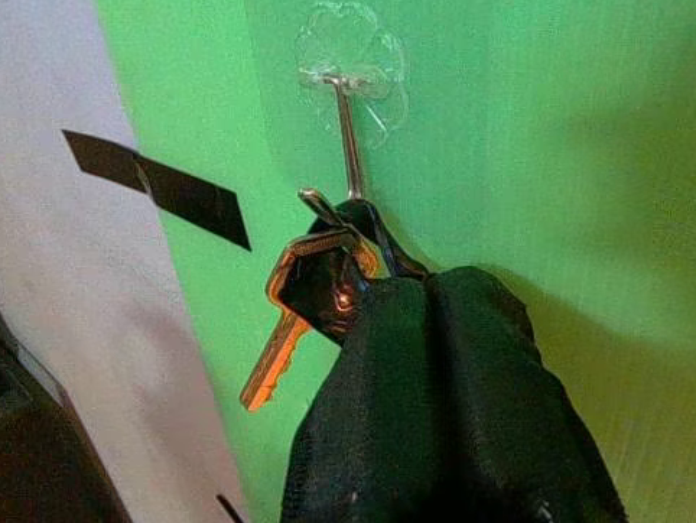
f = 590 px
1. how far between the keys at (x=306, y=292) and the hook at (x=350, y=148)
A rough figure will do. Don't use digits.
Three centimetres.
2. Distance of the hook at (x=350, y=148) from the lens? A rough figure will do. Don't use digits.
Eleven centimetres.
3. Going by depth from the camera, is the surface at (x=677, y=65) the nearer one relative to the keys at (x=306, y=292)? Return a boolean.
True
